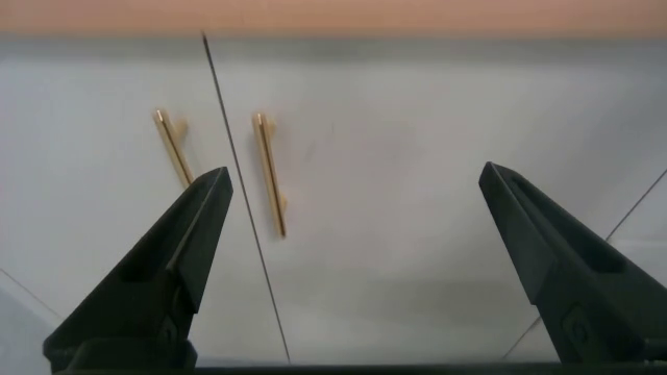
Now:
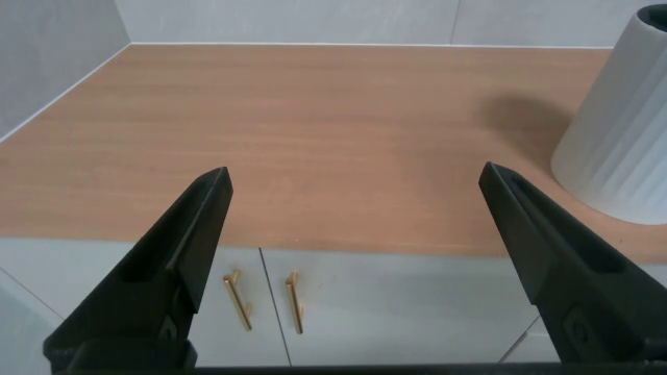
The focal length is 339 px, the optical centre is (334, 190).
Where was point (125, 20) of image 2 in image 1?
out of view
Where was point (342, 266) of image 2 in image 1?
[348, 63]
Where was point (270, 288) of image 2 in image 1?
[230, 140]
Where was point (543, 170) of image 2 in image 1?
out of view
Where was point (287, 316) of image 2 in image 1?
[262, 214]
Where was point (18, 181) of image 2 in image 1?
out of view
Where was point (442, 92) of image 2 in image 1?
out of view
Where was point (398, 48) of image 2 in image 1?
out of view
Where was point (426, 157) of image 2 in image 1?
out of view
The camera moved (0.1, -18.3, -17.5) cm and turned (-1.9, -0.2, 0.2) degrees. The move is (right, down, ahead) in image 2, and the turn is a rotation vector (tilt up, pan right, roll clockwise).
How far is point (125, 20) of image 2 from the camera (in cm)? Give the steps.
In image 1: out of view, so can't triangulate
Depth by eye ≈ 78.5 cm
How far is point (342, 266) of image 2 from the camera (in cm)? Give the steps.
In image 1: (348, 63)
Lens distortion: small
With the camera's turn undone = (348, 63) rotated by (1.9, 0.2, -0.2) degrees = (349, 50)
Disparity in y = 50 - 266 = -216 px
Pixels from centre = 50 - 190 = -140 px
Depth = (focal length × move down - pixels from centre × move ahead) / disparity = (339 × (-18.3) - (-140) × (-17.5)) / (-216) = (-6203.7 - 2450) / (-216) = -8653.7 / (-216) = 40.1 cm
